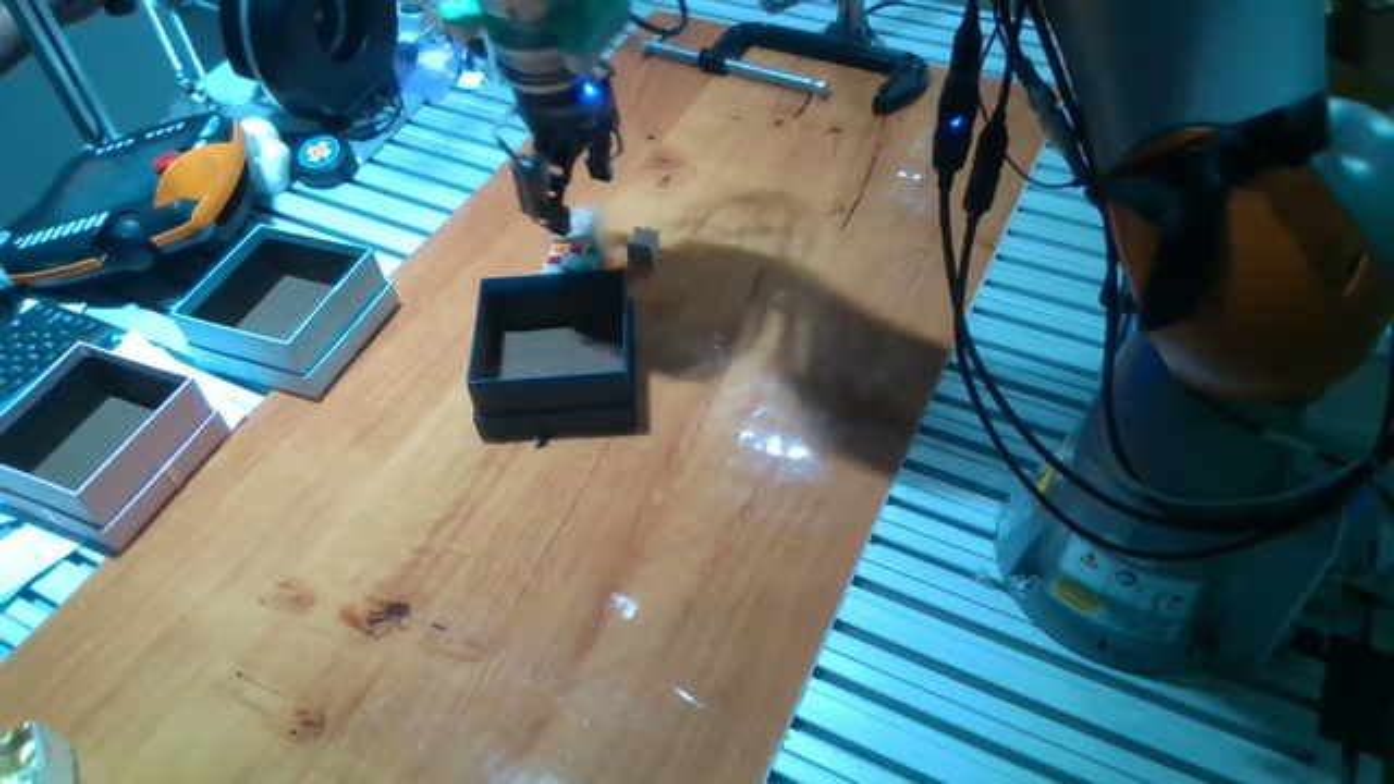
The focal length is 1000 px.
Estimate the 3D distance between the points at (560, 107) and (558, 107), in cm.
0.2
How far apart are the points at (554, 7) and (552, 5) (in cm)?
0.3
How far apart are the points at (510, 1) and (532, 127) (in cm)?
13.6
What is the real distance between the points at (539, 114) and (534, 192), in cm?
7.0
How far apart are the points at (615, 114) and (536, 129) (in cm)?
11.2
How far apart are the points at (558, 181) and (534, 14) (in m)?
0.18
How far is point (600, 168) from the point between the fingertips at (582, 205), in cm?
4.3
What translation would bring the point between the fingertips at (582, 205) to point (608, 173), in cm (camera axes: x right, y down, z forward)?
2.5, -3.4, 0.7
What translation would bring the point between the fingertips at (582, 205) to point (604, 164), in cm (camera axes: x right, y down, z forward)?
2.2, -4.1, 0.0
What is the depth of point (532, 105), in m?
0.86
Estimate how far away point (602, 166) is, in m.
1.00
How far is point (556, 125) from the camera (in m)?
0.88
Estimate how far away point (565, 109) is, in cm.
86.4
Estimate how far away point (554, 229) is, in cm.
96.5
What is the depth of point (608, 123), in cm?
98.7
